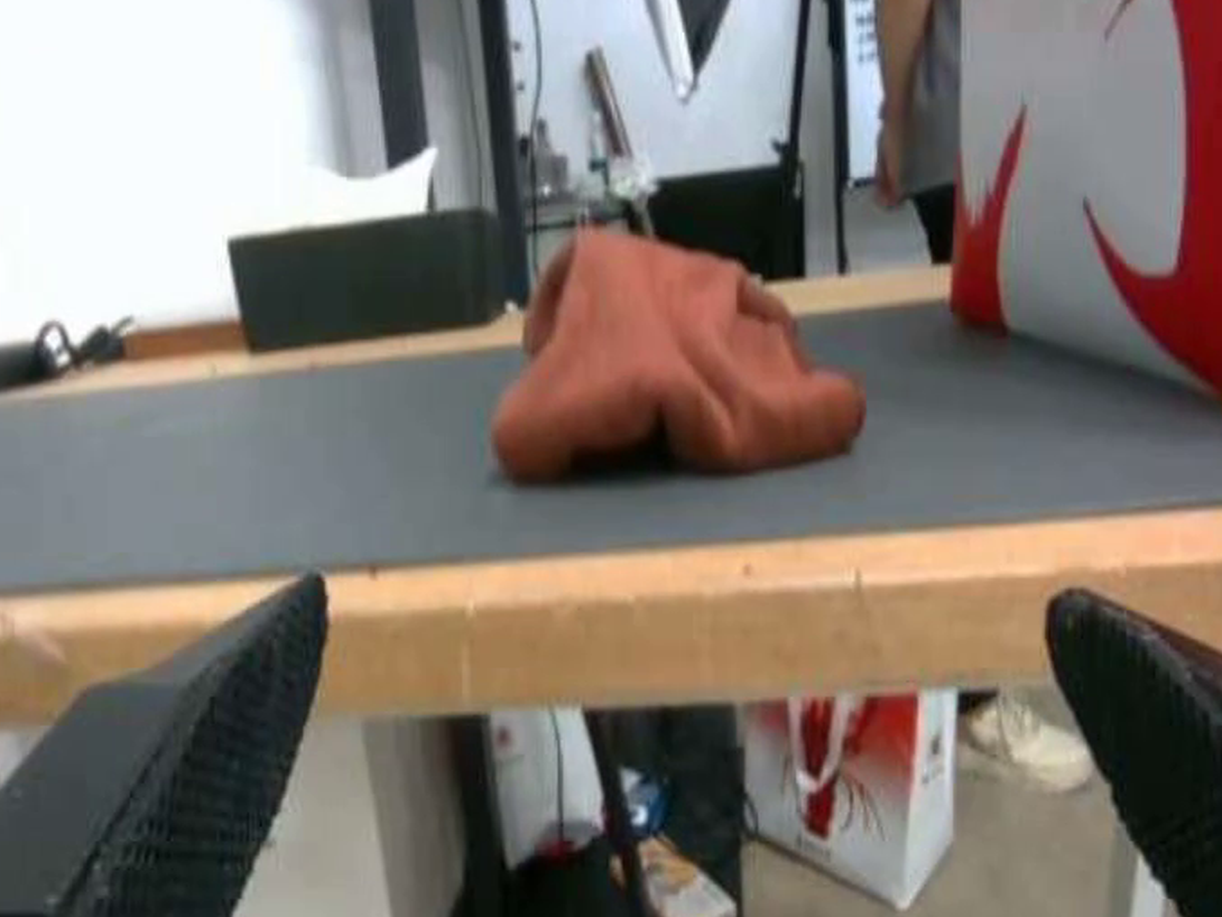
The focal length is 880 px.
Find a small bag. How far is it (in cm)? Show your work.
Pixel: (851, 784)
Edges: (746, 807), (955, 798)
Apparent span = sqrt((955 - 746)^2 + (807 - 798)^2) = 209 px
Actual span: about 33.8 cm
Depth = focal length * actual span / apparent span = 880 * 33.8 / 209 = 142.3 cm
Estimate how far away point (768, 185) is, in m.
2.773
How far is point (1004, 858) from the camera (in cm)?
142.4
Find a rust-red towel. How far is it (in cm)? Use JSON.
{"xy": [670, 360], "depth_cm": 30.1}
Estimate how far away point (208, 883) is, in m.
0.089
